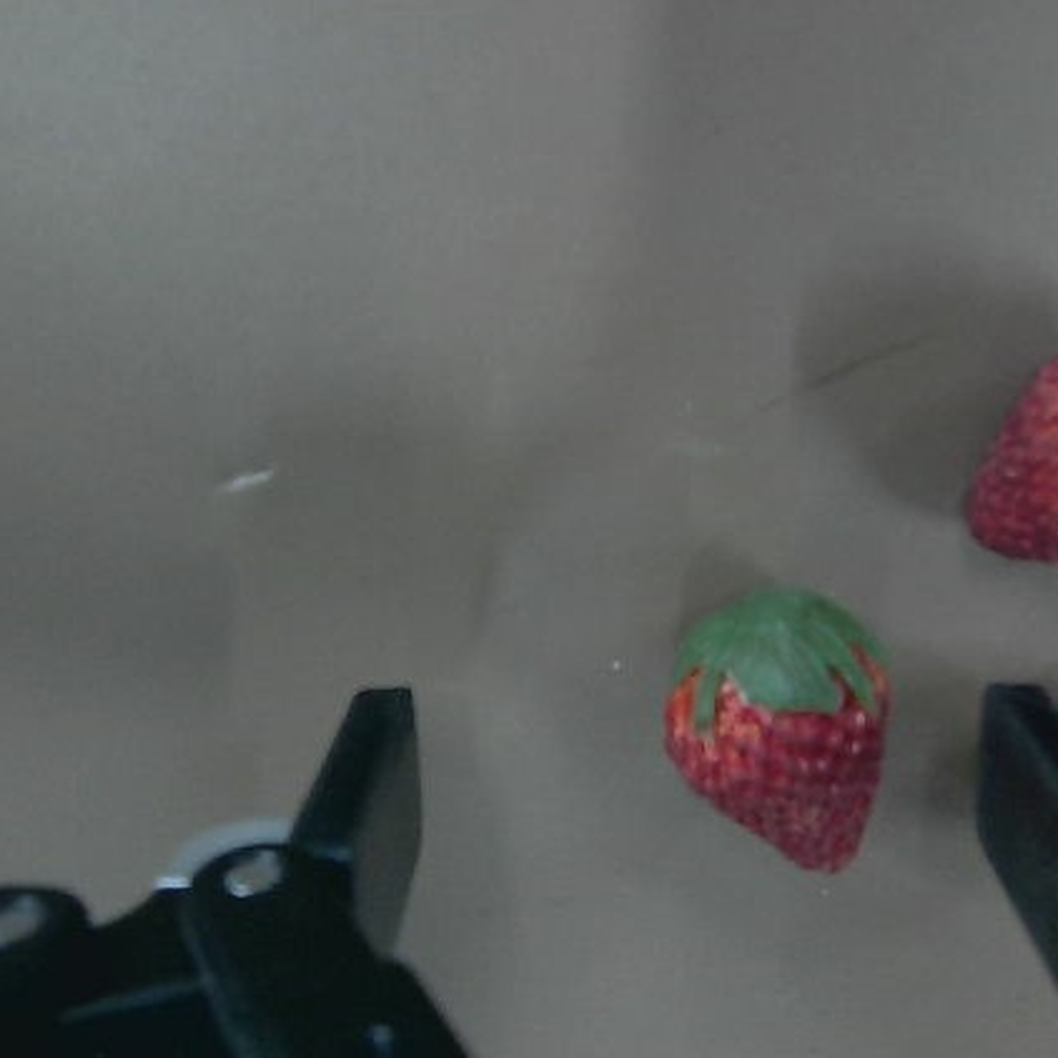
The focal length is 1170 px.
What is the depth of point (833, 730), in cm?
14.9
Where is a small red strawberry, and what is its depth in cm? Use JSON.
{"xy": [780, 695], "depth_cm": 14.8}
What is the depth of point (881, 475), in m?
0.166
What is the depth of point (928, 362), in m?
0.160
